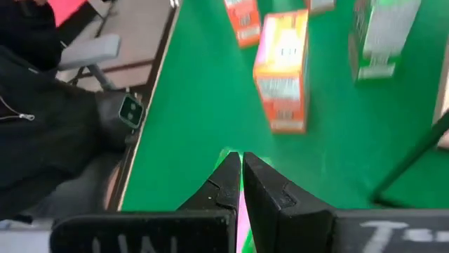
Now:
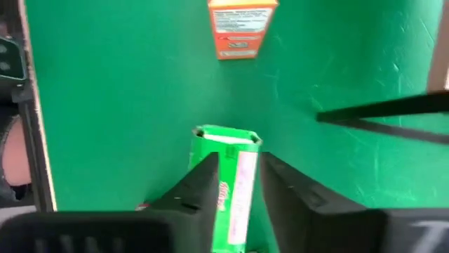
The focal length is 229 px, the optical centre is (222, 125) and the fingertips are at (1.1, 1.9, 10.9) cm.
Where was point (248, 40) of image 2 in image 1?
[290, 108]
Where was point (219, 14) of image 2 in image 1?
[261, 80]
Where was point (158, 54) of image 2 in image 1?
[227, 123]
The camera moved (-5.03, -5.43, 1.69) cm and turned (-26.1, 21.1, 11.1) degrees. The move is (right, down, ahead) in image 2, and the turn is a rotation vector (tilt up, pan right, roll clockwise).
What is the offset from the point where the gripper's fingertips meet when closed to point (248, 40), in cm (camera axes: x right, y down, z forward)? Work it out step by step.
In image 1: (290, 108)
Lens distortion: small
With the camera's turn undone = (290, 108) rotated by (26.1, -21.1, -11.1) degrees = (190, -13)
Disparity in x = 190 − 248 = -58 px
Pixels from centre = 190 − 222 = -32 px
Depth = (focal length × move right − pixels from centre × move ahead) / disparity = (229 × (-5.03) − (-32) × 1.69) / (-58) = (-1151.87 − (-54.08)) / (-58) = -1097.79 / (-58) = 18.9 cm
Right of the camera = (x − centre x) × depth / focal length = (248 − 222) × 18.9 / 229 = 2.1 cm
Down from the camera = (y − centre y) × depth / focal length = (40 − 125) × 18.9 / 229 = -7.0 cm
Offset = (right, down, depth) − fingertips = (2.1, -7.0, 18.9) − (1.1, 1.9, 10.9) = (1.0, -8.9, 8.0) cm
Between the fingers? no
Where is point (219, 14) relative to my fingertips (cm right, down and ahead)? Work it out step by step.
In image 1: (261, 80)
Lens distortion: small
With the camera's turn undone = (261, 80) rotated by (26.1, -21.1, -11.1) degrees = (149, -51)
Disparity in x = 149 − 219 = -70 px
Pixels from centre = 149 − 222 = -73 px
Depth = (focal length × move right − pixels from centre × move ahead) / disparity = (229 × (-5.03) − (-73) × 1.69) / (-70) = (-1151.87 − (-123.37)) / (-70) = -1028.5 / (-70) = 14.7 cm
Right of the camera = (x − centre x) × depth / focal length = (219 − 222) × 14.7 / 229 = -0.2 cm
Down from the camera = (y − centre y) × depth / focal length = (14 − 125) × 14.7 / 229 = -7.1 cm
Offset = (right, down, depth) − fingertips = (-0.2, -7.1, 14.7) − (1.1, 1.9, 10.9) = (-1.3, -9.0, 3.8) cm
Between the fingers? no
